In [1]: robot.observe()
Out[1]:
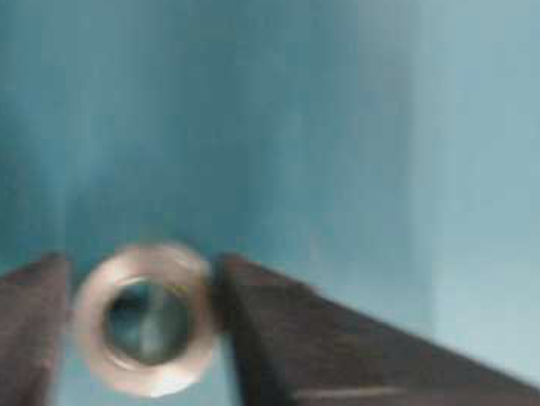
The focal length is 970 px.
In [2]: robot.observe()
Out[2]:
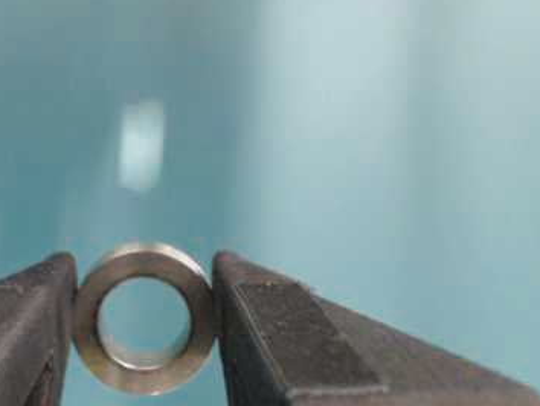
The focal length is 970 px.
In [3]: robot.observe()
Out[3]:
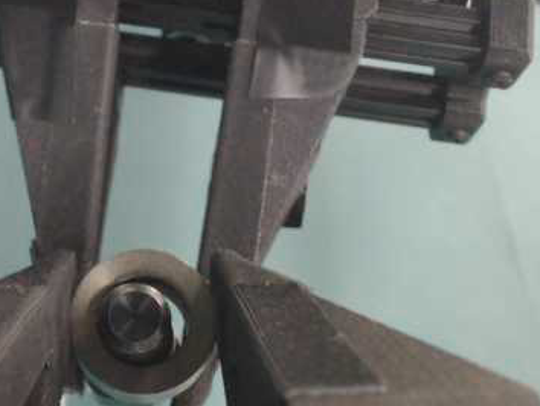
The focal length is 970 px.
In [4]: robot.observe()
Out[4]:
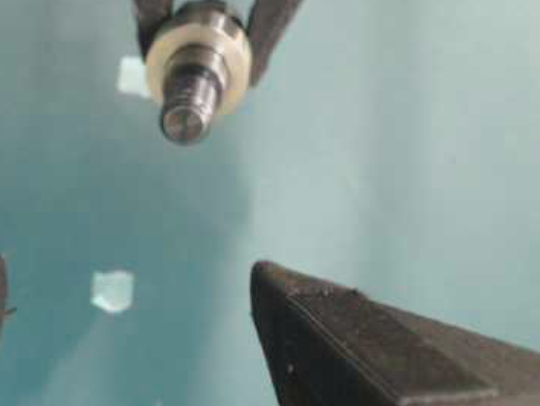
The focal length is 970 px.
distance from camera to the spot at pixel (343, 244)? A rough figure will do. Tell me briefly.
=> Roughly 24 centimeters.
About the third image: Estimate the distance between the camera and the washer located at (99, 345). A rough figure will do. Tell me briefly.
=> About 15 centimeters from the camera.
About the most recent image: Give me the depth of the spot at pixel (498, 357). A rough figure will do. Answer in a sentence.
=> The depth is 9 centimeters.
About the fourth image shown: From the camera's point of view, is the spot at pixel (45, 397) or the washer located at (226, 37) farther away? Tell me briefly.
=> the spot at pixel (45, 397)
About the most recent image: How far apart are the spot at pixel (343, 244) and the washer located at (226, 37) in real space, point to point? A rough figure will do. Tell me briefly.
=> About 9 centimeters apart.
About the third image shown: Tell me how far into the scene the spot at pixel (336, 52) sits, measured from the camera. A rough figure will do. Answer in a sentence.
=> The depth is 13 centimeters.
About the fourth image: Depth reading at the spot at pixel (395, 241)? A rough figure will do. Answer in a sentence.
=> The depth is 25 centimeters.
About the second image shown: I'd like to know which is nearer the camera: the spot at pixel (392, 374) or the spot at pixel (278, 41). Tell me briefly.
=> The spot at pixel (392, 374), by the look of it.
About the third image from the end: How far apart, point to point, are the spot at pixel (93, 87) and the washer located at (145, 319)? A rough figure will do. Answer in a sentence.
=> I'd say 6 centimeters.
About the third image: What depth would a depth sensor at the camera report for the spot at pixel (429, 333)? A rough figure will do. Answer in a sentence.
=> The depth is 26 centimeters.
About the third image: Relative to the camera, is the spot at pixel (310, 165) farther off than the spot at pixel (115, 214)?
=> no
